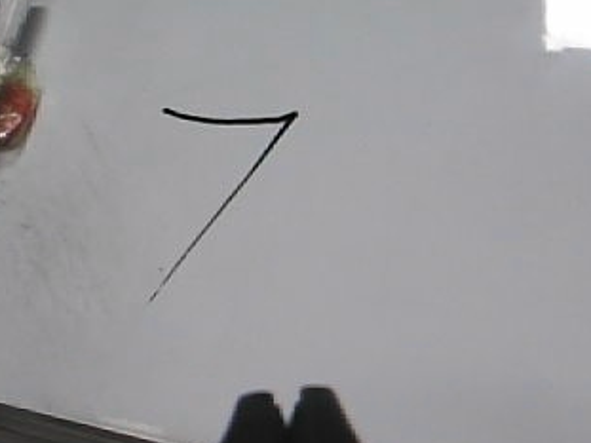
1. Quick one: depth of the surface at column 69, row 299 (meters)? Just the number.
0.409
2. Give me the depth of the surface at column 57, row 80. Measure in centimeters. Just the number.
44.6
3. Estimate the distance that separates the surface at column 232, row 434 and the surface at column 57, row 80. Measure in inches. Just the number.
14.8
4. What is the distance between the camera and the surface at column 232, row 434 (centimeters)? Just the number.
9.7
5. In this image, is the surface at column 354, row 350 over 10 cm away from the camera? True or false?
true
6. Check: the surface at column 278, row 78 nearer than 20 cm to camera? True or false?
false
